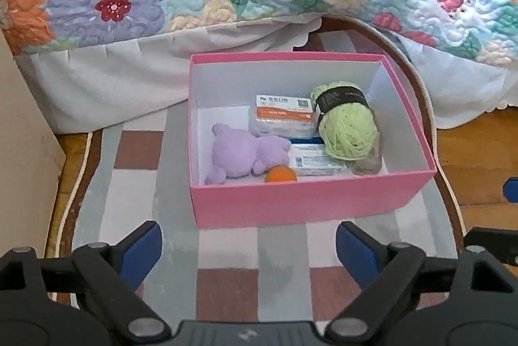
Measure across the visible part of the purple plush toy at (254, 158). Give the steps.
Real size: about 9.8 cm
Endpoints: (212, 153), (287, 163)
Size in pixels = sqrt((287 - 212)^2 + (163 - 153)^2) = 76 px
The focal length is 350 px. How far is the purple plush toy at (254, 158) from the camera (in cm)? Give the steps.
Depth = focal length * real size / size in pixels = 350 * 9.8 / 76 = 45.1 cm
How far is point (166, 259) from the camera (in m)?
0.388
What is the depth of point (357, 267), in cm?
11.5
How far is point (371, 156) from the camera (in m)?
0.448
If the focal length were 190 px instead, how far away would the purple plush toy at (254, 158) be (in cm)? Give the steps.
Depth = focal length * real size / size in pixels = 190 * 9.8 / 76 = 24.5 cm
